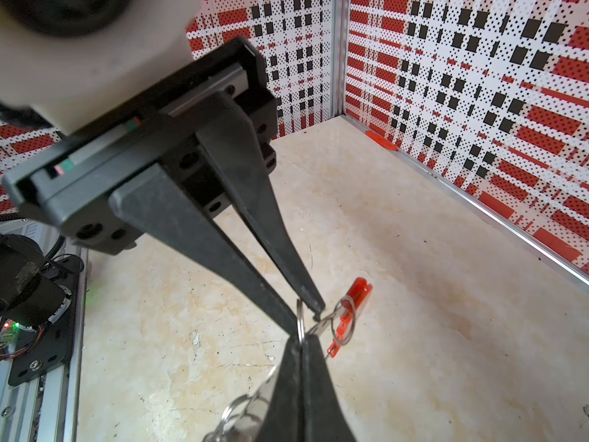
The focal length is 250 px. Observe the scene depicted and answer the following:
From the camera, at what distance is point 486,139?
47.7 centimetres

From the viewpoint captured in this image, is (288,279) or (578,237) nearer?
(288,279)

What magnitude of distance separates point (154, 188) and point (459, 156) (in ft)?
2.078

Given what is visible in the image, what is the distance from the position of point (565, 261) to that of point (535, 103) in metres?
0.264

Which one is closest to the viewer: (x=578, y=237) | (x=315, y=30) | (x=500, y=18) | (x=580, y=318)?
(x=580, y=318)

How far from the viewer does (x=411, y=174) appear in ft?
1.877

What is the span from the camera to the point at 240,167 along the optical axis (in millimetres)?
91

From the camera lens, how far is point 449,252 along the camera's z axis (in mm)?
433

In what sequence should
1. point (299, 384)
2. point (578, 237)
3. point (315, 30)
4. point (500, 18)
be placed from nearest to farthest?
point (299, 384)
point (500, 18)
point (578, 237)
point (315, 30)

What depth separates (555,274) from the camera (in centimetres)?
39.0

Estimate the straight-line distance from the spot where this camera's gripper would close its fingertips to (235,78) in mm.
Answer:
107

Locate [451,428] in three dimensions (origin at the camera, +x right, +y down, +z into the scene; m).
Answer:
(0.183, 0.226, 0.288)

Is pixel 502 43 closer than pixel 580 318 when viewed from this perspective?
No

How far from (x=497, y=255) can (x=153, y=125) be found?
532 mm

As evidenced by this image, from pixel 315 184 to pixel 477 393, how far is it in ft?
1.409

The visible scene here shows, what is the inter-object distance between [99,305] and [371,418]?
0.450 metres

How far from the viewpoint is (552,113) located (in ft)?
1.227

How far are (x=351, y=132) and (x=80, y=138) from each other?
704mm

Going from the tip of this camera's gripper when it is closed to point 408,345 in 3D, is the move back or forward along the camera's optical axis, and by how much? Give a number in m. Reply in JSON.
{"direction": "forward", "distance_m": 0.252}

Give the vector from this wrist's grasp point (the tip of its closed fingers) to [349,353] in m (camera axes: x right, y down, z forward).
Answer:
(0.075, 0.124, 0.252)

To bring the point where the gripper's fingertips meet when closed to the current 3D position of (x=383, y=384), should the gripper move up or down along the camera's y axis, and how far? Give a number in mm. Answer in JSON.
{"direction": "down", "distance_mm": 149}

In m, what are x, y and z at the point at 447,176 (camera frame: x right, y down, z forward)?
(0.372, -0.102, 0.588)

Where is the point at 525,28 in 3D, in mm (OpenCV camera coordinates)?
(353, -275, 361)

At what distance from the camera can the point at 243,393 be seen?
0.329 m

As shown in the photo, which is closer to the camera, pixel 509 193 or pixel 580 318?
pixel 580 318

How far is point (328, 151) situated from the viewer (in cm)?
65.6

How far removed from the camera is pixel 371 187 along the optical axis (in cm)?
55.7
